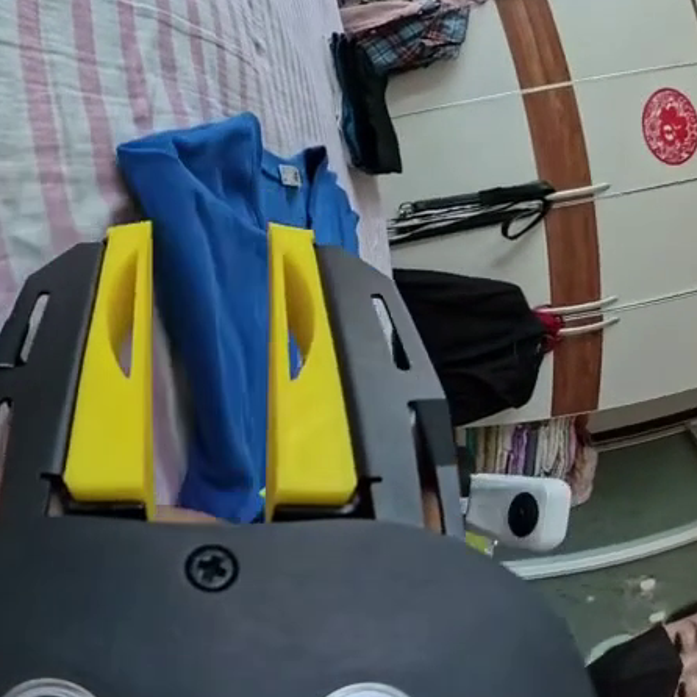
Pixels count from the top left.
the depth at the surface at [449, 175], in cm?

282

How much distance separates the camera from the surface at [7, 196], in cm?

18

How far is the surface at [72, 91] from me, looking through this camera, in cm?

22

Tell me the distance between the camera and the surface at [474, 141]. In cm, please.

271

Which one is more in the foreground, the surface at [347, 205] or the surface at [563, 321]?

surface at [347, 205]

If you stretched a string from the surface at [416, 28] straight to the surface at [347, 205], how long would it be, in cm?

194

how about the surface at [416, 28], is it farther than 480 cm from the camera
Answer yes or no.

no

